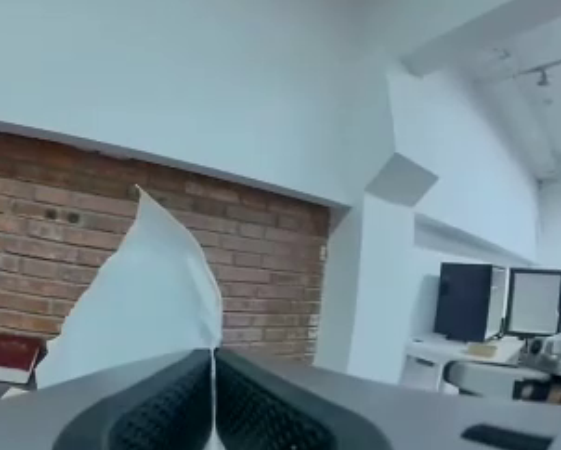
- camera distance pixel (435, 250) minus pixel (277, 333): 30.2 inches
- camera distance pixel (374, 378) minus pixel (227, 142): 11.8 inches
- camera distance pixel (307, 75) minus pixel (36, 28): 24.9 inches
- range pixel (227, 142) to pixel (307, 75): 21.6 inches
- sensor-to-pixel (38, 131) distance: 22.8 inches
- true distance pixel (277, 333) to pixel (435, 250): 53.8 inches
